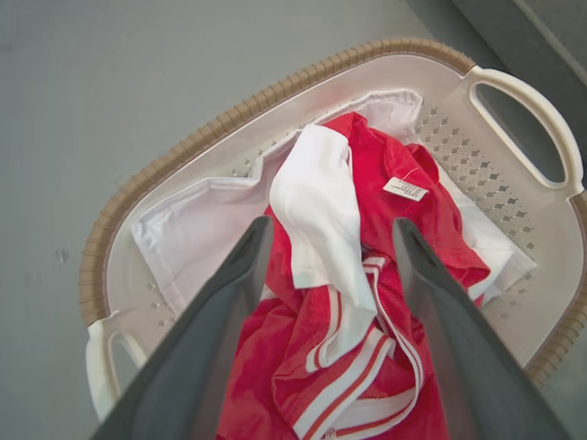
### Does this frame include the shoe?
no

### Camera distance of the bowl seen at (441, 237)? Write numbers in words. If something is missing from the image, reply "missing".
missing

